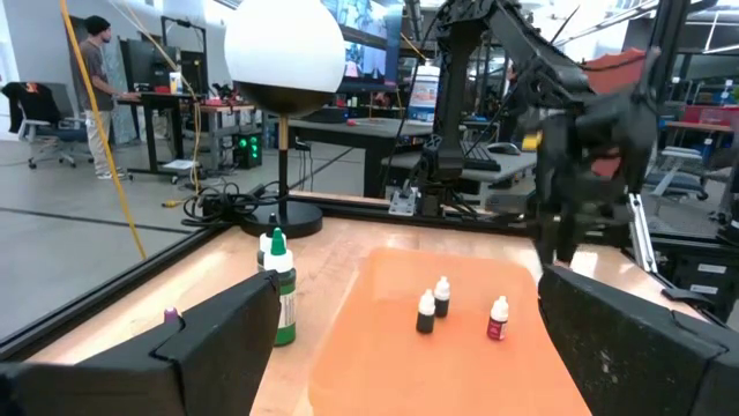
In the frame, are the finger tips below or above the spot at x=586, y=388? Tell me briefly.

In the frame, the finger tips are above the spot at x=586, y=388.

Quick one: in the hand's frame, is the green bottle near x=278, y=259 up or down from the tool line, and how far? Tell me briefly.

It's 10.9 centimetres down in the gripper's frame.

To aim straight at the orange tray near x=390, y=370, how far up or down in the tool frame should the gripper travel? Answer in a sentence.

Viewed through the wrist-mounted camera, the orange tray near x=390, y=370 is displaced vertically from the gripper's boresight by 20.7 centimetres down.

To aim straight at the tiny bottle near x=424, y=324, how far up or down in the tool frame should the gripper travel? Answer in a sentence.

Viewed through the wrist-mounted camera, the tiny bottle near x=424, y=324 is displaced vertically from the gripper's boresight by 19.8 centimetres down.

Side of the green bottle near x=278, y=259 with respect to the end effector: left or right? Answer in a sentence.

The green bottle near x=278, y=259 is positioned to the gripper's left.

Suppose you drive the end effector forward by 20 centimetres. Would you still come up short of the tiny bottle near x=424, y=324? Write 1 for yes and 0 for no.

1

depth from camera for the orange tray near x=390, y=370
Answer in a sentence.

Judging by eye, the orange tray near x=390, y=370 is 35.5 centimetres from the camera.

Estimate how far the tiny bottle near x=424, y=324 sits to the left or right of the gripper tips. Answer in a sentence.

Relative to the jaws, the side-to-side position of the tiny bottle near x=424, y=324 is 4.5 centimetres right.

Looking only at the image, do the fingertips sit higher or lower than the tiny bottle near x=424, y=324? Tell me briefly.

In the image, the fingertips appear higher than the tiny bottle near x=424, y=324.

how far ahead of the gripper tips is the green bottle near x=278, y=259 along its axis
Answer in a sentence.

Measured along the approach axis, the fingertips are short of the green bottle near x=278, y=259 by 22.3 centimetres.

